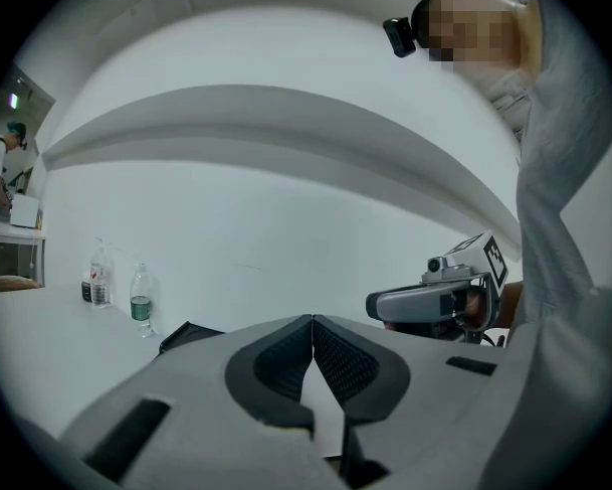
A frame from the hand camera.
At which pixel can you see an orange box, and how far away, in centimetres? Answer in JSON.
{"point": null, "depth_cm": null}
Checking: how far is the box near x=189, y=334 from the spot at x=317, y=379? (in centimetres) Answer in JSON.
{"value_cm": 39.9}
